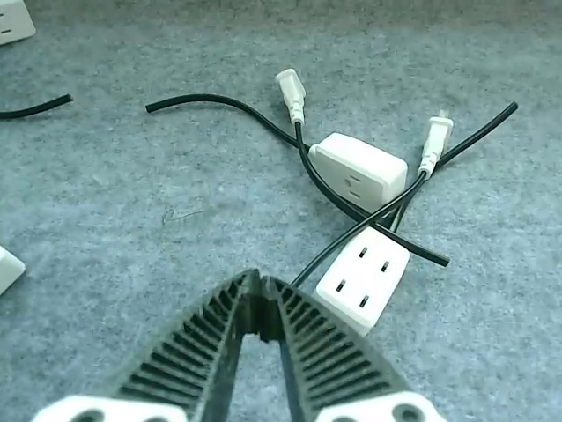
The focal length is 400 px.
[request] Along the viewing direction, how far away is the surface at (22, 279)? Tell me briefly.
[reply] The camera sees the surface at (22, 279) at a depth of 192 mm.
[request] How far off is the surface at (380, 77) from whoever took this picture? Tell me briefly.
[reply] Seen from the camera, the surface at (380, 77) lies at a depth of 290 mm.
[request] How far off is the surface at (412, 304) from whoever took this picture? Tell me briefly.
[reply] From the lens, the surface at (412, 304) is about 191 mm away.
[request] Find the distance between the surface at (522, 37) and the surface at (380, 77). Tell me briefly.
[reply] The straight-line distance between the surface at (522, 37) and the surface at (380, 77) is 138 mm.
